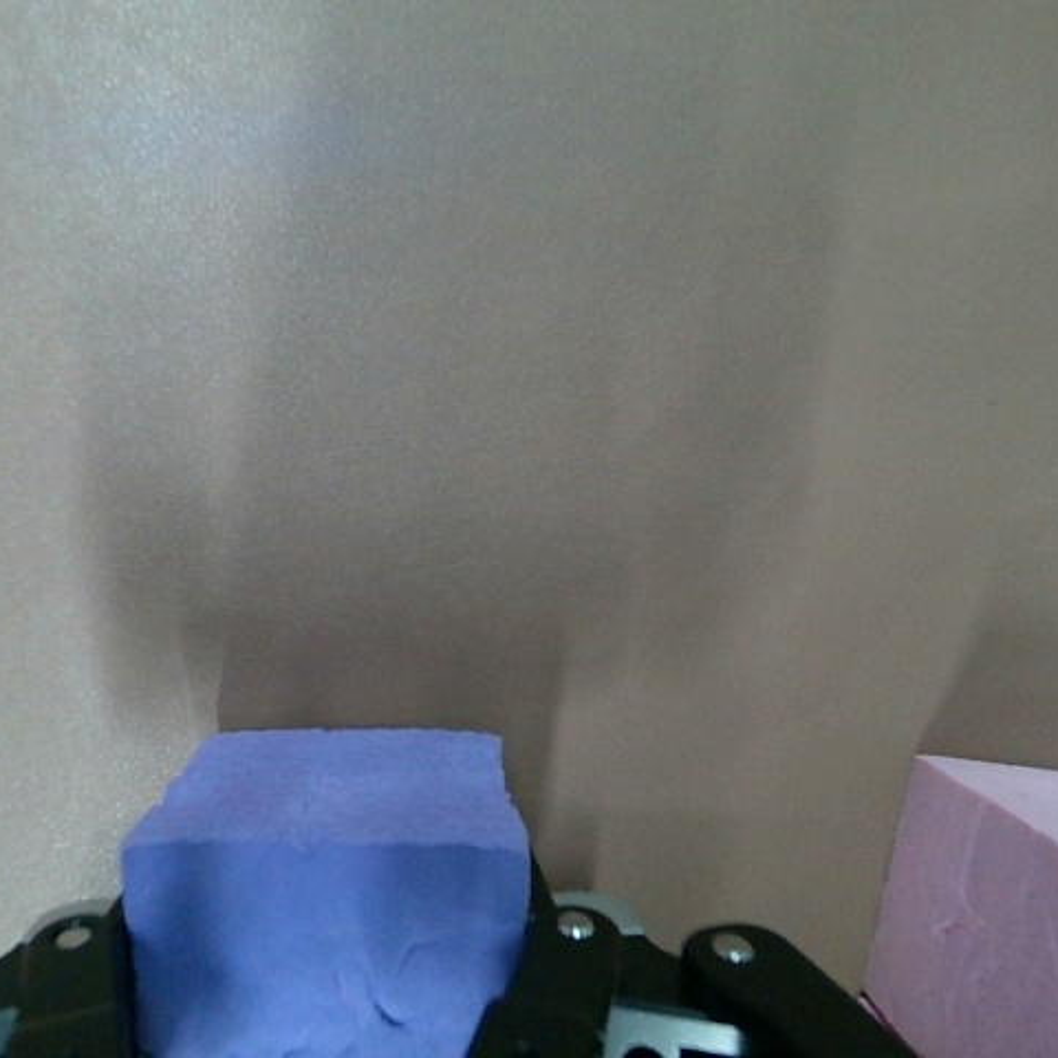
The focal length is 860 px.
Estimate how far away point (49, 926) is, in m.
0.12
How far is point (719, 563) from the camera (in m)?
0.18
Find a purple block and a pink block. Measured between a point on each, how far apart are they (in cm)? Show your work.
Purple block: pixel (327, 882), depth ≈ 10.7 cm
Pink block: pixel (988, 937), depth ≈ 16.7 cm
Gap in the image plane ≈ 13.1 cm
Depth gap = 16.7 − 10.7 = 6.0 cm
Straight-line distance = √(gap in the image plane² + depth gap²) = √(13.1² + 6.0²) = 14.4 cm
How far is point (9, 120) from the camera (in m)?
0.15
